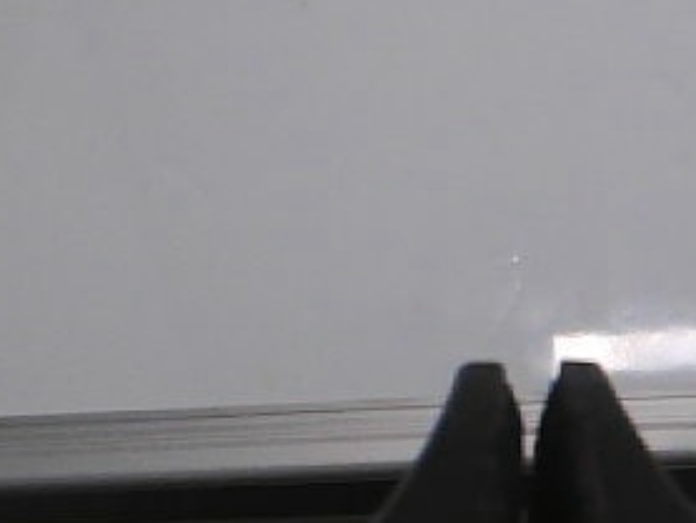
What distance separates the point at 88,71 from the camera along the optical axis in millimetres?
376

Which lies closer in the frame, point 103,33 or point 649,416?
point 649,416

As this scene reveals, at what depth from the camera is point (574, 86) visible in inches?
14.15

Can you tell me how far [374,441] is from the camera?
35.1 centimetres

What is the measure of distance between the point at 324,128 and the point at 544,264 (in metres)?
0.076

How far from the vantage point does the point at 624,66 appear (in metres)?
0.358

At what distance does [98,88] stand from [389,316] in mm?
109

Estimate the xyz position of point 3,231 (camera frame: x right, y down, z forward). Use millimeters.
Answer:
(-96, -10, 373)

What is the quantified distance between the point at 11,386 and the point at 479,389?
281mm

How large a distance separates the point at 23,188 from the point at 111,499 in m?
0.091

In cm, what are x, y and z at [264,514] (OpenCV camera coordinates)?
(-2.2, 7.0, 36.9)

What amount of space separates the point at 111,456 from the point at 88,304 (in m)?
0.042

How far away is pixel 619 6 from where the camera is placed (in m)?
0.361

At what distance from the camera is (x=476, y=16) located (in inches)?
14.40

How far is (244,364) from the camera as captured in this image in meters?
0.361

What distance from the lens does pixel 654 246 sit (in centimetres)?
35.1

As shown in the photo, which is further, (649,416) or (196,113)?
(196,113)

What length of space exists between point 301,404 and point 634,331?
9.5 cm

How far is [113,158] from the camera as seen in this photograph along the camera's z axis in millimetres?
372

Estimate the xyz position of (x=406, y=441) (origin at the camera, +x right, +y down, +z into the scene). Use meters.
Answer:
(0.017, 0.049, 0.351)
